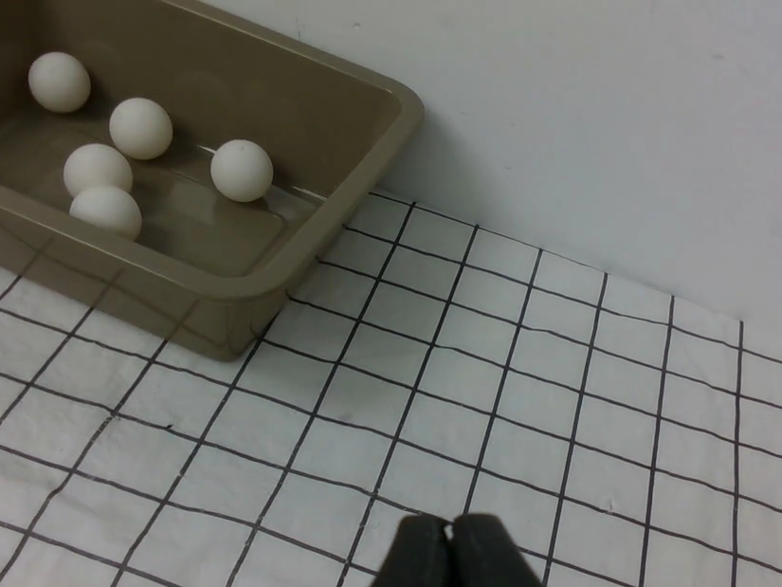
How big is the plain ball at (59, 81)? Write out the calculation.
Real size ≈ 3.8 cm
Edge pixels: (59, 52), (59, 112)
Size in the image = 112 − 52 = 60 px
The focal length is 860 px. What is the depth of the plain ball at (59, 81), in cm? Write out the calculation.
Distance = focal length × real size / size in the image = 860 × 3.8 / 60 = 54.5 cm
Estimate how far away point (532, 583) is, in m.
0.10
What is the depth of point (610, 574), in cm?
43.8
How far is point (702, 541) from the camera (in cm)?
46.1
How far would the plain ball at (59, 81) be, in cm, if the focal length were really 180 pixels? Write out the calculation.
Distance = focal length × real size / size in the image = 180 × 3.8 / 60 = 11.4 cm
